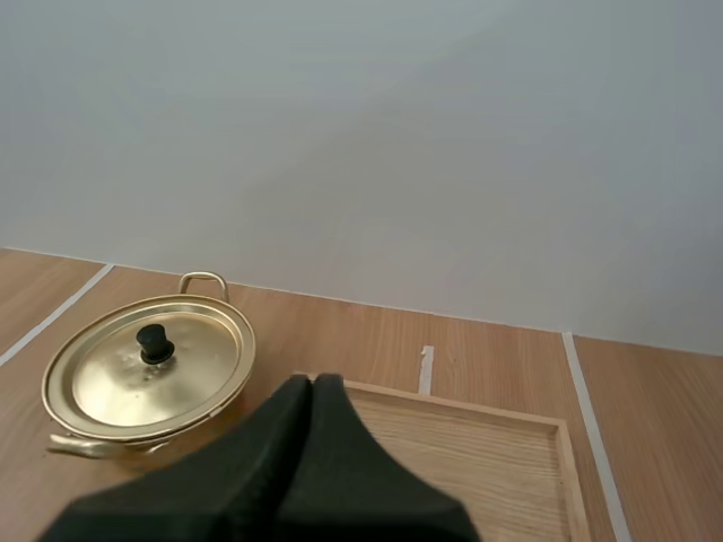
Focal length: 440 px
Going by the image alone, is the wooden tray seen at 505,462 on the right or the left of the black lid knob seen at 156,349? right
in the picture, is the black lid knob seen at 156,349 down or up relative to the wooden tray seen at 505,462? up
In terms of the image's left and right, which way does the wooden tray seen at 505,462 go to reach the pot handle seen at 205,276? left
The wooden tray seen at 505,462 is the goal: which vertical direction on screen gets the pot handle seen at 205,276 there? down
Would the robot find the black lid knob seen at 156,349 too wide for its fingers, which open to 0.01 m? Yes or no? yes
